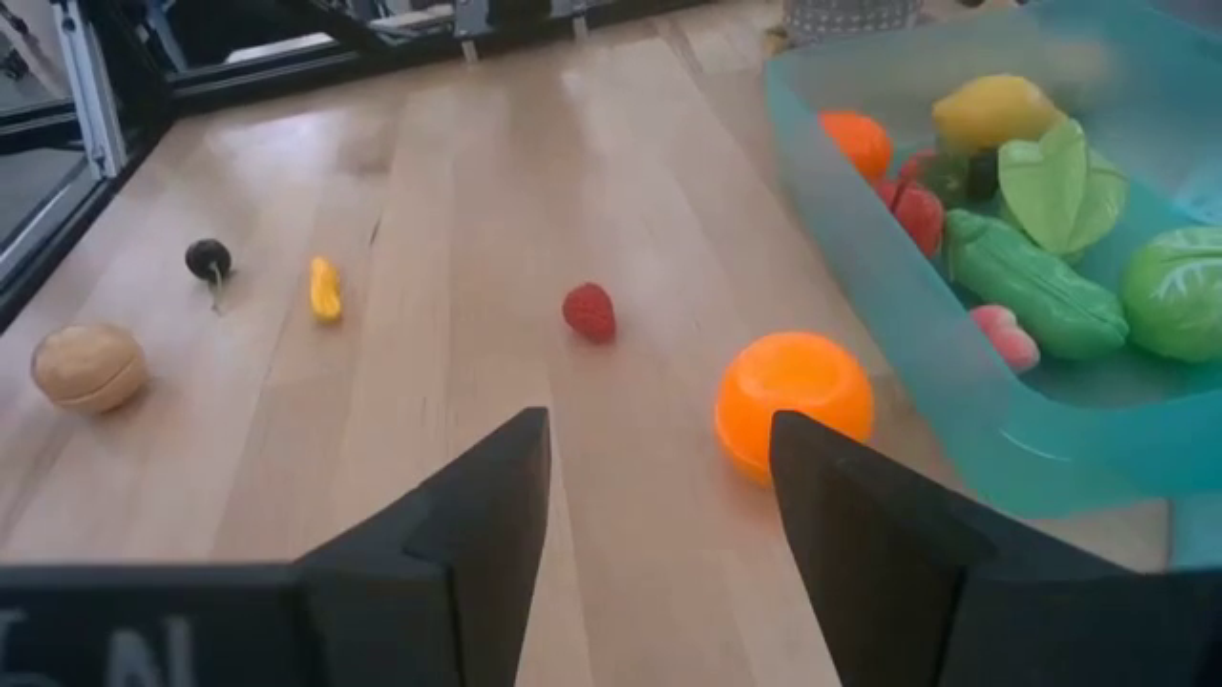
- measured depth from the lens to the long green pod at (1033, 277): 24 cm
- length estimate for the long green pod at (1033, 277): 8 cm
